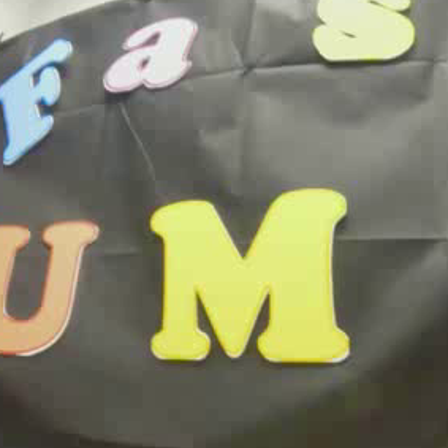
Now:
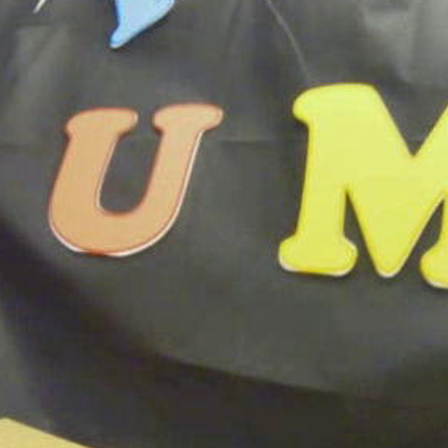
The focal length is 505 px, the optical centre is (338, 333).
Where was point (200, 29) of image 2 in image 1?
[75, 148]
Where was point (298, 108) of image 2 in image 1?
[154, 224]
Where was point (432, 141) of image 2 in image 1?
[256, 246]
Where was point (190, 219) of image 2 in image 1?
[80, 321]
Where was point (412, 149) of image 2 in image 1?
[242, 253]
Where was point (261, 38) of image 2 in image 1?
[124, 157]
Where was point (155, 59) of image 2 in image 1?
[41, 176]
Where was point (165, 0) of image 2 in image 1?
[46, 119]
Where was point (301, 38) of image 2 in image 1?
[154, 158]
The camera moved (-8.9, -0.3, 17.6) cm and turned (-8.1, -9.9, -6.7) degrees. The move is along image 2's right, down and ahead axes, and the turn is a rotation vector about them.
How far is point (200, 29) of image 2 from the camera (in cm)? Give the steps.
Match in image 1: (75, 148)
Lens distortion: too large to triangulate
Depth ~ 70.6 cm
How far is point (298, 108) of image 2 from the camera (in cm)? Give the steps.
Match in image 1: (154, 224)
Lens distortion: too large to triangulate
Depth ~ 65.1 cm
